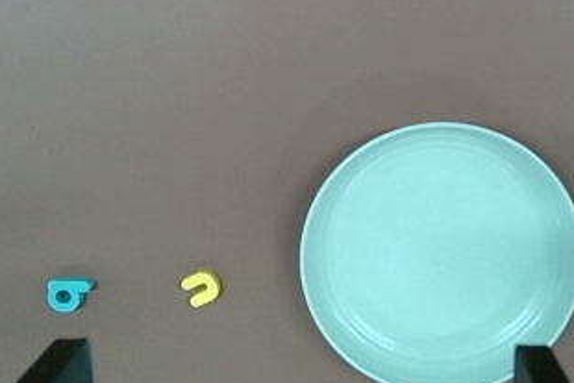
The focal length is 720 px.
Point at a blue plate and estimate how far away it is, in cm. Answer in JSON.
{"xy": [445, 258], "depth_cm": 51.9}
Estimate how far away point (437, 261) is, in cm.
52.0
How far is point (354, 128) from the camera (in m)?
0.514
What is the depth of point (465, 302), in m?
0.522
